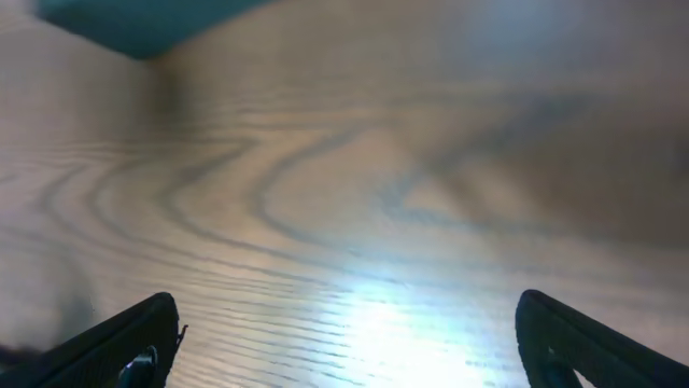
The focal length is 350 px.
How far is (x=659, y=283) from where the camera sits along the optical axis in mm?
143

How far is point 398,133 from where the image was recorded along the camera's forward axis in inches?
7.82

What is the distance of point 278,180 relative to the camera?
23.4 cm

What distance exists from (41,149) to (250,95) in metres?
0.293

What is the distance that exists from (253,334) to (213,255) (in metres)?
0.064

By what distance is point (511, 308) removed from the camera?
16.7 cm

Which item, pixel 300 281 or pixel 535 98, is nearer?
pixel 535 98

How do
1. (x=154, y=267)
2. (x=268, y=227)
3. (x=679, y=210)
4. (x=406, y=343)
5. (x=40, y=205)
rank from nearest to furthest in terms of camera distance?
(x=679, y=210)
(x=406, y=343)
(x=268, y=227)
(x=154, y=267)
(x=40, y=205)

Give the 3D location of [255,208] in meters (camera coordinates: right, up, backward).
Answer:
(-0.059, -0.011, -0.241)

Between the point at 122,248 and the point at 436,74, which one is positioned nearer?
the point at 436,74

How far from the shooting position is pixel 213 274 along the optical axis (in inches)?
10.03

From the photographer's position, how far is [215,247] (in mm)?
256

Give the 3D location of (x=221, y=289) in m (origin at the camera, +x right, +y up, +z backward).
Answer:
(-0.086, -0.070, -0.250)

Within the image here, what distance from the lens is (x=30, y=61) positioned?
1.311 feet

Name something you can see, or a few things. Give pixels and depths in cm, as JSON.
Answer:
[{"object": "container", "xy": [141, 25], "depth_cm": 25.8}]

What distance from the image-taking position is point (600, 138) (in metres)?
0.156

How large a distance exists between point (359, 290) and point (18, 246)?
416 millimetres

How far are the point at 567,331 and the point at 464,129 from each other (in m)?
0.129
